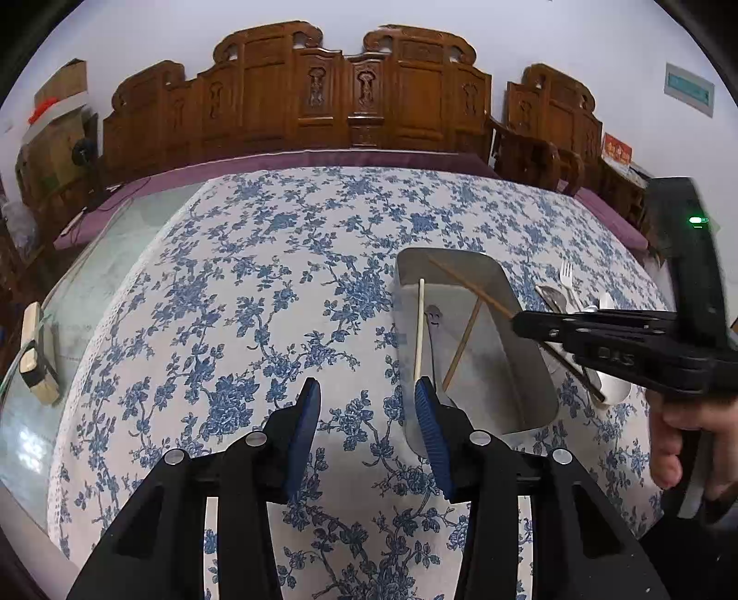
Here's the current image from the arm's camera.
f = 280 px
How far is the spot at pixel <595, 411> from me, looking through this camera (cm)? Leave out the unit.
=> 22.7
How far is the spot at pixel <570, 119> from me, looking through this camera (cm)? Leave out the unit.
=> 98.3
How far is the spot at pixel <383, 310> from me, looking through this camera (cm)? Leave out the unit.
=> 31.4
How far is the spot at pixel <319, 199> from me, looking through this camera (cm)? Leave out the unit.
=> 49.2
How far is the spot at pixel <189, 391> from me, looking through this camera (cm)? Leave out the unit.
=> 23.0
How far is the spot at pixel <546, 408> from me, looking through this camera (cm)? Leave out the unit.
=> 19.4
